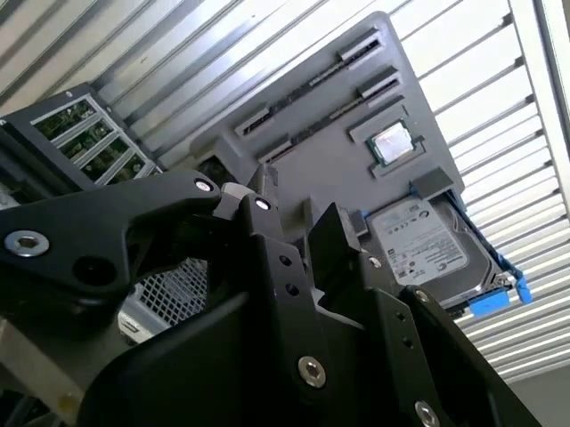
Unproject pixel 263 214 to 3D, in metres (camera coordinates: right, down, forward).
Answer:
(-0.006, 0.001, 0.108)

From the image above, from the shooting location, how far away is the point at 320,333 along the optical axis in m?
0.072

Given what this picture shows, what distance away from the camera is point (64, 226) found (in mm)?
66

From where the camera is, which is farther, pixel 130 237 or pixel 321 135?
pixel 321 135

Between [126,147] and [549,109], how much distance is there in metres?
0.404

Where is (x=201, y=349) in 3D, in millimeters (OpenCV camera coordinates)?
(-15, 25, 65)

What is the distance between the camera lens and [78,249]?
63 mm

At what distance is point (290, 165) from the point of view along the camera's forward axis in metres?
0.358

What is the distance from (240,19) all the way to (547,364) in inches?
25.45

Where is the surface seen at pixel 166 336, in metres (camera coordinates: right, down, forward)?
(-0.022, 0.023, 0.064)

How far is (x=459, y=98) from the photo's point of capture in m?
0.330

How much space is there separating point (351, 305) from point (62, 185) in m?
0.204

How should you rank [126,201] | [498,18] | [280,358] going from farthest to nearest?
[498,18]
[126,201]
[280,358]

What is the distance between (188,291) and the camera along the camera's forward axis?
12.03 inches

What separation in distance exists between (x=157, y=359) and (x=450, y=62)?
1.135 ft

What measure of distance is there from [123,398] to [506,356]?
2.062 ft

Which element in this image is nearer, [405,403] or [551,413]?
[405,403]

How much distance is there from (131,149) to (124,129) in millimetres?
23

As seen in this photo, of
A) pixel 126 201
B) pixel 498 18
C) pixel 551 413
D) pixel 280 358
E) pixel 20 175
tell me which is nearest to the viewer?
pixel 280 358

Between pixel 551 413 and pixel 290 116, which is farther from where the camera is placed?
pixel 551 413

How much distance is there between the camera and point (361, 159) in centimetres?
35.5

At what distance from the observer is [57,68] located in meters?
0.315

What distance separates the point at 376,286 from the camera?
0.108m
